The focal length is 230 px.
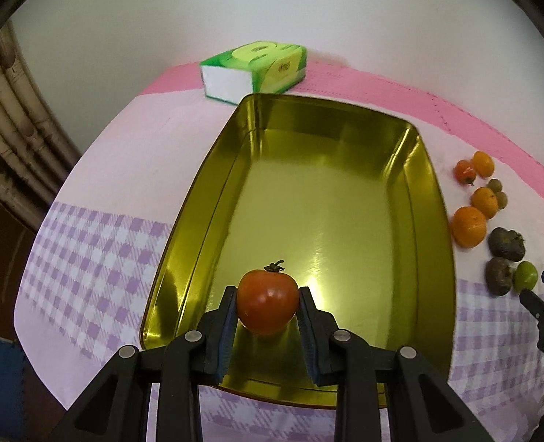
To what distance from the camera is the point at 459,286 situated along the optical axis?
0.144 m

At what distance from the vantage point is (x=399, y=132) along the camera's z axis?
194 millimetres

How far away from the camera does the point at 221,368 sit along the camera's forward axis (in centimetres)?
6.6

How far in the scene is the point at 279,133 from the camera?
0.763 ft

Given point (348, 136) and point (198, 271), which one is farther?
point (348, 136)

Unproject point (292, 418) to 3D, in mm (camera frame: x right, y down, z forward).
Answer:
(14, 128, 105)

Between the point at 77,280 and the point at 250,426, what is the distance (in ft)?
0.662

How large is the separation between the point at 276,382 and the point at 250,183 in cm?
15.9

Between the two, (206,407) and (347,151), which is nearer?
(206,407)

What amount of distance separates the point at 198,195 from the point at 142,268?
0.080 meters

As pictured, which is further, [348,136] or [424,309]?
[348,136]

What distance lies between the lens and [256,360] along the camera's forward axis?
12.6 centimetres

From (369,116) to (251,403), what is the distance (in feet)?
0.857

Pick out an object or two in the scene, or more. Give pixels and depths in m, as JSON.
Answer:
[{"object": "green tissue pack", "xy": [254, 71], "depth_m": 0.219}, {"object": "red tomato", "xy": [267, 301], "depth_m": 0.102}, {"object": "gold tin", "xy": [328, 214], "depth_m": 0.181}]

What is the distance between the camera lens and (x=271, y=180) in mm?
199

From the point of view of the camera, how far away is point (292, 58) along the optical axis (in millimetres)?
257

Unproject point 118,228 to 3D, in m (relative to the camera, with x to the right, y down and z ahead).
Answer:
(-0.147, 0.005, 0.180)

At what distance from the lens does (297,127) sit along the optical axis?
0.736 feet
